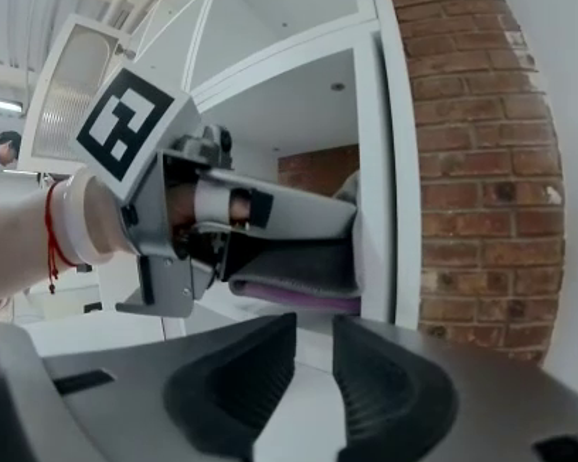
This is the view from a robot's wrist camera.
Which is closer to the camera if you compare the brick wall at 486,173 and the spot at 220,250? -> The spot at 220,250, it seems.
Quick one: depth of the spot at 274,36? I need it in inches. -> About 15.9 in.
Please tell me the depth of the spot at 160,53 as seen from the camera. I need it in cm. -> The camera is 45.7 cm from the spot at 160,53.
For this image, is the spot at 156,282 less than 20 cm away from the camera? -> yes
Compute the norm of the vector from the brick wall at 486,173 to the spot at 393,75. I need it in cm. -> Somewhere around 34.8 cm.
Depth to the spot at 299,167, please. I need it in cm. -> The depth is 52.4 cm.
